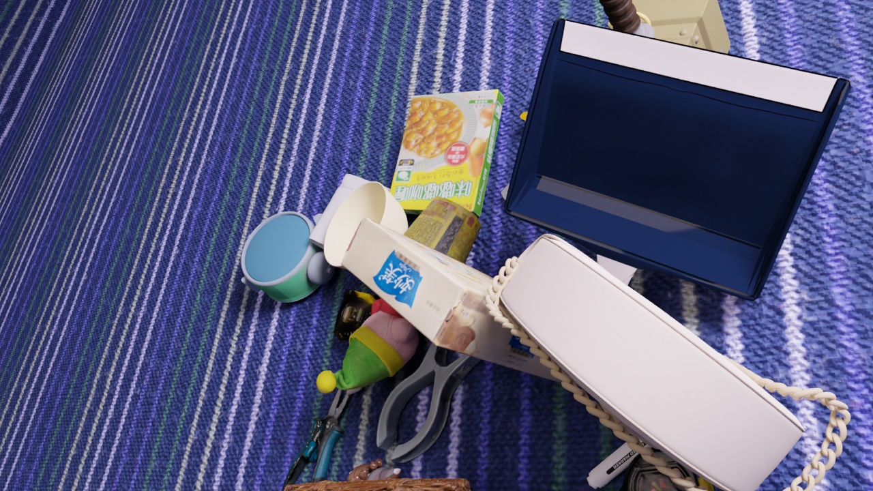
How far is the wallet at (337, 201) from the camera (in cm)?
86.8
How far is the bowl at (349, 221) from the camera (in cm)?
79.7
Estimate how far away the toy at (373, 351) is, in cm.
72.4
